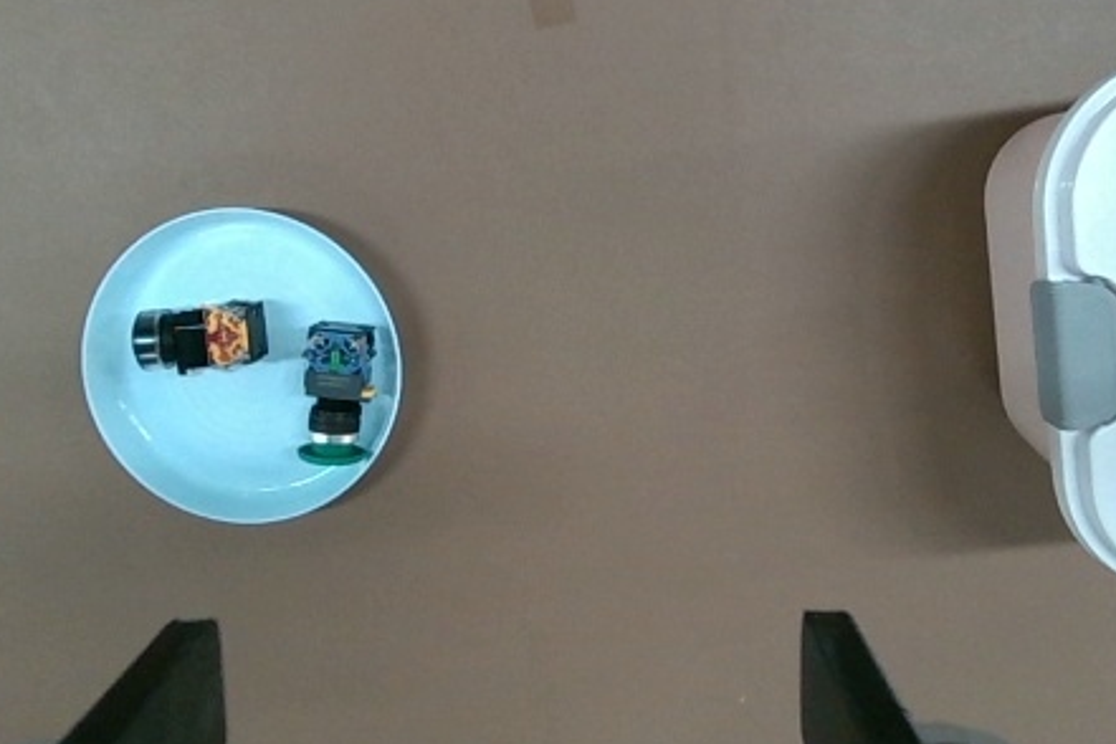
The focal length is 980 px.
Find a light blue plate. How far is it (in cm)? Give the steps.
Pixel: (208, 441)
Opposite edges: (82, 365), (398, 365)
Span in pixels = 398 - 82 = 316 px
True span ≈ 18.5 cm
Depth = focal length * true span / span in pixels = 980 * 18.5 / 316 = 57.4 cm
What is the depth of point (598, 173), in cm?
56.0
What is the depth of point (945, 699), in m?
0.59
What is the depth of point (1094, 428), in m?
0.41
